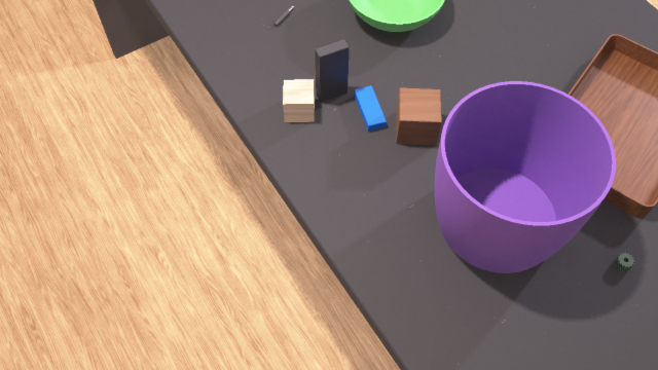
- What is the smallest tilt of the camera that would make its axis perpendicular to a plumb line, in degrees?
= 59
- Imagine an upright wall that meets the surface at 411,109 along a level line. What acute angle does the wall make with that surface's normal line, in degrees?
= 0
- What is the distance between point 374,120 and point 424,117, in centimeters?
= 8.2
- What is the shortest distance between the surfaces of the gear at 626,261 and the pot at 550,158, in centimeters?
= 7.2
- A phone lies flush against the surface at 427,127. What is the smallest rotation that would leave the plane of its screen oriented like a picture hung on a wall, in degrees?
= 0
